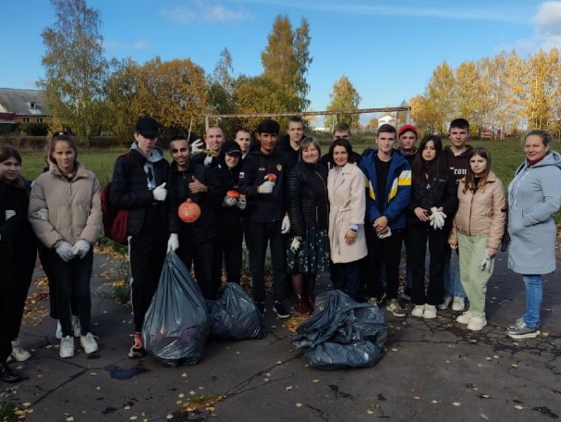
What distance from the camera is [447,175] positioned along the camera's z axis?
465 cm

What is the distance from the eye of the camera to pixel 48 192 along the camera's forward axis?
12.6ft

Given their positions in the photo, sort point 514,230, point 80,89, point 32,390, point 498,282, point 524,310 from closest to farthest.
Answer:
point 32,390
point 514,230
point 524,310
point 498,282
point 80,89

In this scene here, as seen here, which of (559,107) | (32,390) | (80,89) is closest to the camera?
(32,390)

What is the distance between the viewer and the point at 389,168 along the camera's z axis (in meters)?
4.76

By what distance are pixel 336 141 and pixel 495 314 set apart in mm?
2498

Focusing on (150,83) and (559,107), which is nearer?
(150,83)

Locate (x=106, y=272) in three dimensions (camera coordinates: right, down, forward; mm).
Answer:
(-2582, 913, 6890)

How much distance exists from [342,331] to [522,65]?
196 ft

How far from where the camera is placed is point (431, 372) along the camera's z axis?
3.70m

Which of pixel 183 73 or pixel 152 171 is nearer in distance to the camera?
pixel 152 171

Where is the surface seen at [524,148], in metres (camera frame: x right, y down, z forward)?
(2.22, -0.57, 4.35)

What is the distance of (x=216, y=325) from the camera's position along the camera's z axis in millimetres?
4215

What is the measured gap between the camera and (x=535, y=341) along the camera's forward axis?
169 inches

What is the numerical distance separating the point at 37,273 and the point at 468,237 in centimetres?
609

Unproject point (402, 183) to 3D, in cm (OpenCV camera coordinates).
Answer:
(121, -27, 471)

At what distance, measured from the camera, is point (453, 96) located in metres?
62.9

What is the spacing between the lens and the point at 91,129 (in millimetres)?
41368

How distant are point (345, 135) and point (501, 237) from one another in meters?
1.93

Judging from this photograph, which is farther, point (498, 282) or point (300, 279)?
point (498, 282)

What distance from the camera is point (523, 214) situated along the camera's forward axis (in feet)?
14.0

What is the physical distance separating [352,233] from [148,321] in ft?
6.68

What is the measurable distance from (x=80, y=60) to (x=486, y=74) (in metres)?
50.2
